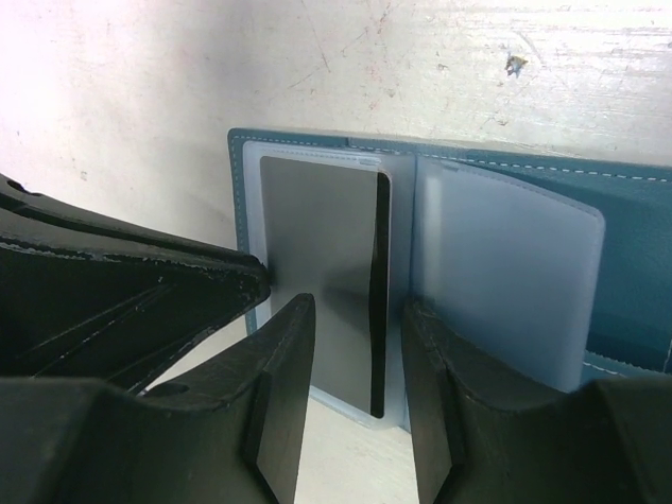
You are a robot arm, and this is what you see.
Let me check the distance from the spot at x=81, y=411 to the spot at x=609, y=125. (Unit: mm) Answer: About 116 millimeters apart.
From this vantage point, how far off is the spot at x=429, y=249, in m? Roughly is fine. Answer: 0.13 meters, roughly.
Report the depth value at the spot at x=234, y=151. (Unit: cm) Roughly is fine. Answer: That's 19 centimeters.
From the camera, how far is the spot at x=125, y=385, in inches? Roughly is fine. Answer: It's about 6 inches away.
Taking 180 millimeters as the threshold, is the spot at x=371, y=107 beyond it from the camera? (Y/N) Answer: N
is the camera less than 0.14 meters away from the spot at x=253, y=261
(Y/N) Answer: N
